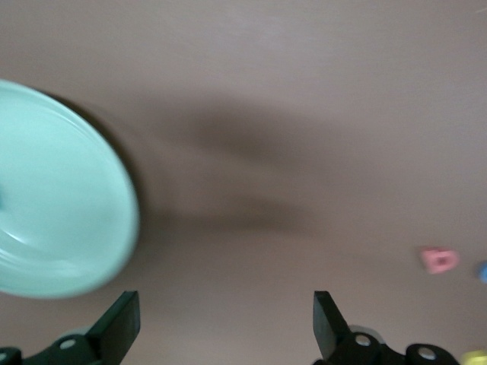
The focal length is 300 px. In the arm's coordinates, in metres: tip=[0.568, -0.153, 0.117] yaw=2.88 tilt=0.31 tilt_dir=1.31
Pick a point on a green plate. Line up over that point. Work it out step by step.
Green plate: at (62, 197)
Spot straight below the gripper: (234, 201)
Offset right in the image ≈ -0.157 m
Offset up in the image ≈ 0.011 m
Image right, in the arm's axes = (cos(yaw), sin(yaw)) = (cos(2.88), sin(2.88)) = (-0.966, 0.259)
Image up, in the arm's axes = (-sin(yaw), cos(yaw)) = (-0.259, -0.966)
Move = offset right × image right + offset up × image up = -0.157 × (-0.966, 0.259) + 0.011 × (-0.259, -0.966) = (0.149, -0.051) m
Target = tip + move = (0.568, -0.153) + (0.149, -0.051) = (0.717, -0.204) m
Distance to move = √(0.149² + (-0.051)²) = 0.157 m
Lined up to begin with (within 0.02 m)? 0.157 ≥ 0.02, so no
